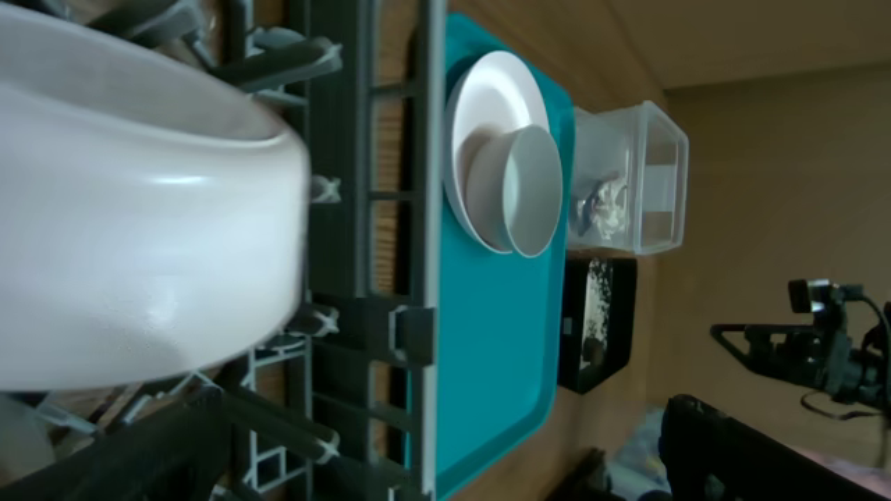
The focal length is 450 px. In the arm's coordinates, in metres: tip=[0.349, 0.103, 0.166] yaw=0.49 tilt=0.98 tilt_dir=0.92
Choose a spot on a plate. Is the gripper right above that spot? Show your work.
Plate: pixel (496, 102)
Spot straight below the gripper: (123, 299)
Gap right in the picture ~ 0.311 m
Gap up in the picture ~ 0.140 m
Picture right, in the arm's axes = (cos(yaw), sin(yaw)) = (cos(0.49), sin(0.49)) = (0.882, 0.471)
Picture up, in the arm's axes = (-sin(yaw), cos(yaw)) = (-0.471, 0.882)
Move = gap right * picture right + gap up * picture up = 0.311 * (0.882, 0.471) + 0.140 * (-0.471, 0.882) = (0.208, 0.270) m
Goal = tip + move = (0.349, 0.103) + (0.208, 0.270) = (0.557, 0.373) m
Length of the move = sqrt(0.208**2 + 0.270**2) = 0.341 m
Lined up (within 0.02 m)? 0.341 >= 0.02, so no
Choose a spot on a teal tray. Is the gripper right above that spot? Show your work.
Teal tray: pixel (499, 290)
Spot straight below the gripper: (123, 299)
Gap right in the picture ~ 0.340 m
Gap up in the picture ~ -0.047 m
Picture right, in the arm's axes = (cos(yaw), sin(yaw)) = (cos(0.49), sin(0.49)) = (0.882, 0.471)
Picture up, in the arm's axes = (-sin(yaw), cos(yaw)) = (-0.471, 0.882)
Move = gap right * picture right + gap up * picture up = 0.340 * (0.882, 0.471) + (-0.047) * (-0.471, 0.882) = (0.322, 0.119) m
Goal = tip + move = (0.349, 0.103) + (0.322, 0.119) = (0.671, 0.222) m
Length of the move = sqrt(0.322**2 + 0.119**2) = 0.343 m
Lined up (within 0.02 m)? 0.343 >= 0.02, so no
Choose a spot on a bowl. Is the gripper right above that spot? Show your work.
Bowl: pixel (531, 171)
Spot straight below the gripper: (123, 299)
Gap right in the picture ~ 0.351 m
Gap up in the picture ~ 0.077 m
Picture right, in the arm's axes = (cos(yaw), sin(yaw)) = (cos(0.49), sin(0.49)) = (0.882, 0.471)
Picture up, in the arm's axes = (-sin(yaw), cos(yaw)) = (-0.471, 0.882)
Move = gap right * picture right + gap up * picture up = 0.351 * (0.882, 0.471) + 0.077 * (-0.471, 0.882) = (0.273, 0.233) m
Goal = tip + move = (0.349, 0.103) + (0.273, 0.233) = (0.622, 0.336) m
Length of the move = sqrt(0.273**2 + 0.233**2) = 0.359 m
Lined up (within 0.02 m)? 0.359 >= 0.02, so no
